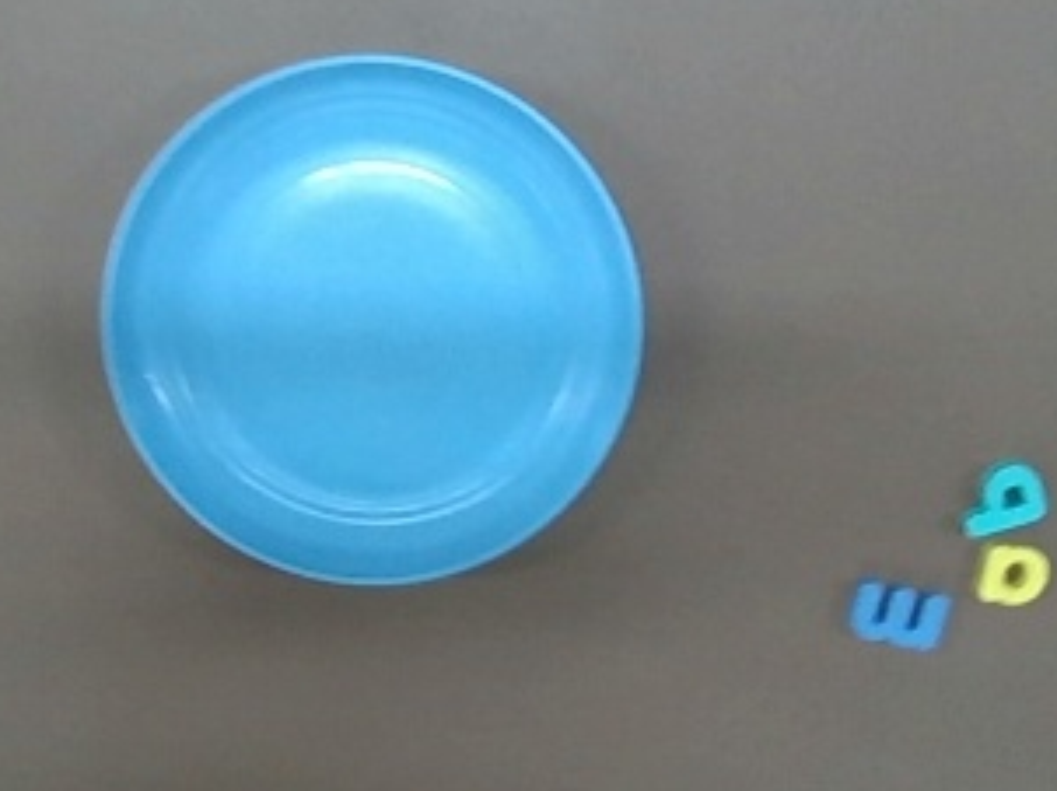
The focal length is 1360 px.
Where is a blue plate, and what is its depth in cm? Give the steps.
Pixel: (376, 295)
Edge pixels: (103, 320), (638, 320)
Apparent span = 638 - 103 = 535 px
Physical span ≈ 19.6 cm
Depth = focal length * physical span / apparent span = 1360 * 19.6 / 535 = 49.8 cm
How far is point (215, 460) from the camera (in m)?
0.520
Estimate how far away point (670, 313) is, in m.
0.521
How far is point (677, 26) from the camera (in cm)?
49.9
